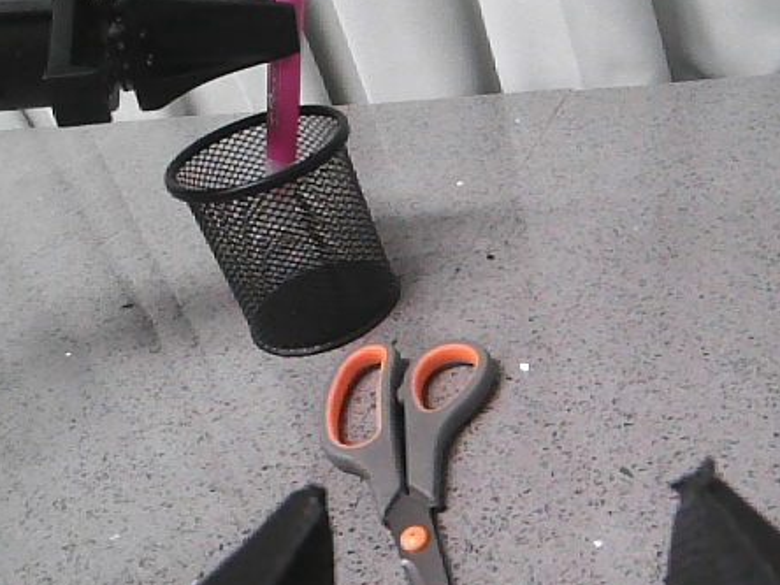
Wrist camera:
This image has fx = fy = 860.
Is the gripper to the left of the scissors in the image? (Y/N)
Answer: N
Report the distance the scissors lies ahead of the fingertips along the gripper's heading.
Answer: 20.4 centimeters
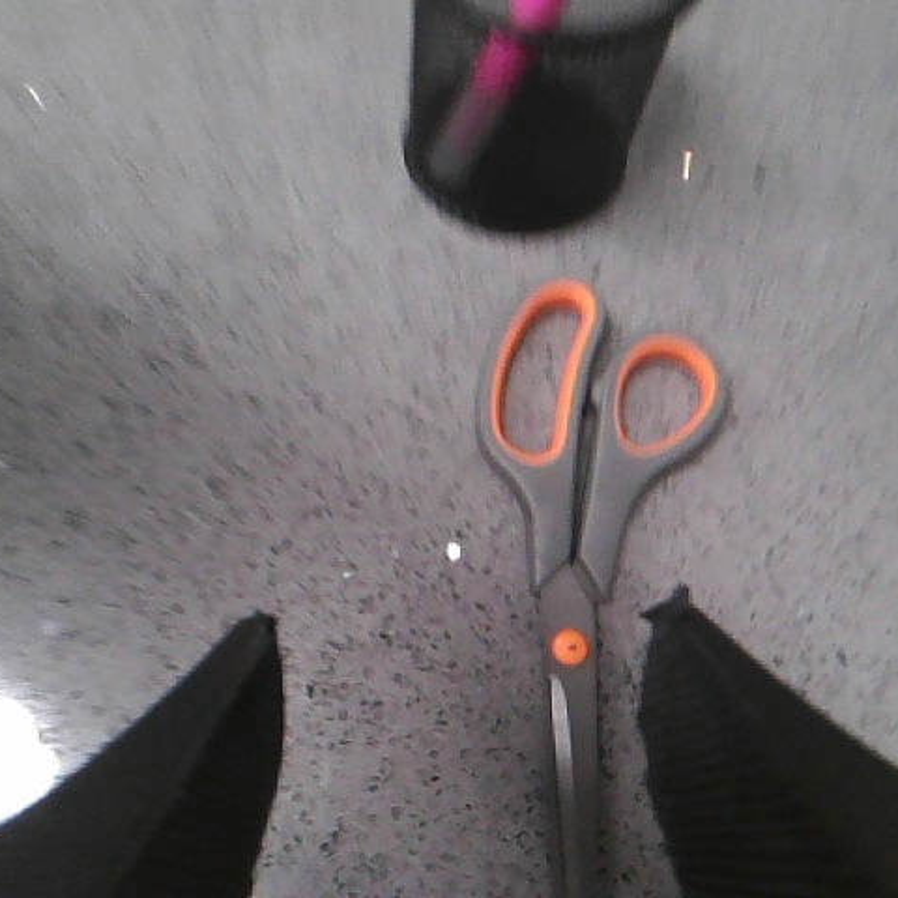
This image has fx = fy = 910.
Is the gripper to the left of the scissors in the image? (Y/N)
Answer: Y
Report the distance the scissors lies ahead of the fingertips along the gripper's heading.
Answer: 16.5 centimeters
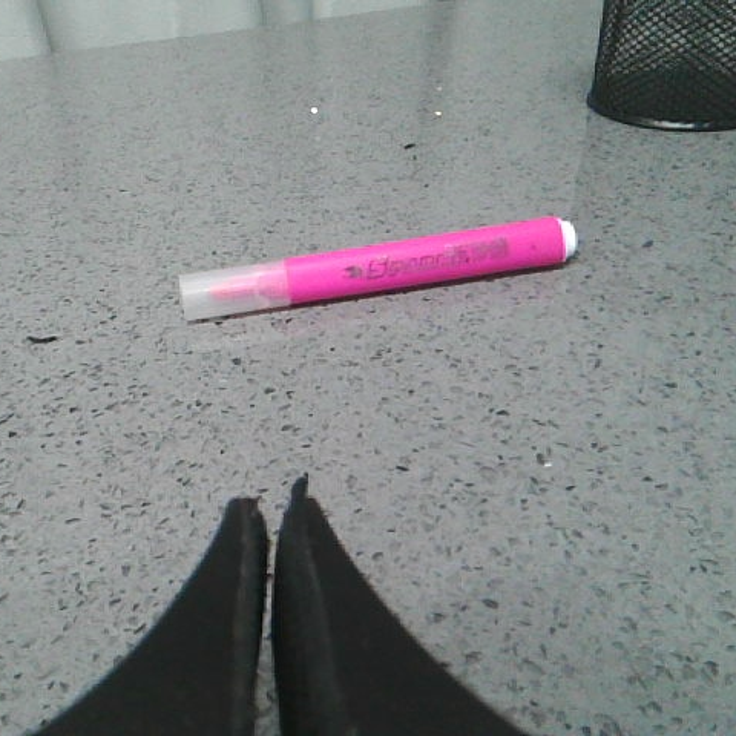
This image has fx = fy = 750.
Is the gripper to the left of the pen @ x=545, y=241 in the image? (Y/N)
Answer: Y
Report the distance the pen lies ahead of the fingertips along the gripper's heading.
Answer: 14.5 centimeters
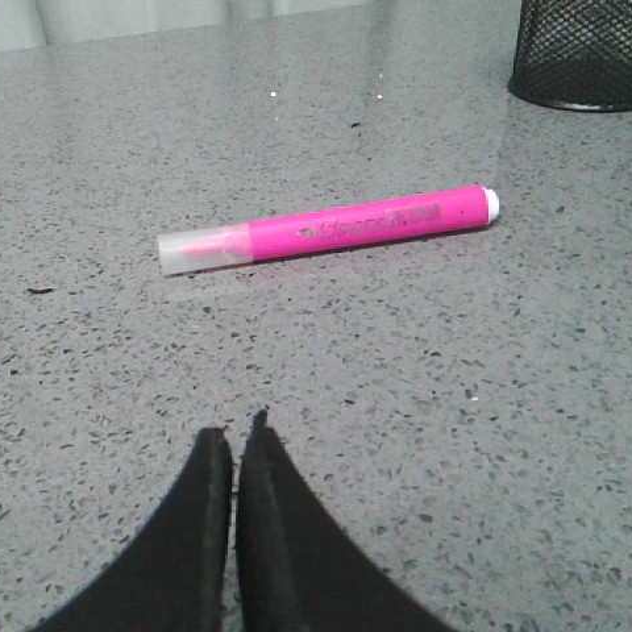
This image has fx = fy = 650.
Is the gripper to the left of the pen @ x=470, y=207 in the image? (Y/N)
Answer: Y
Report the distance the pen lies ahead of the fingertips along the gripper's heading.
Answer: 14.4 centimeters
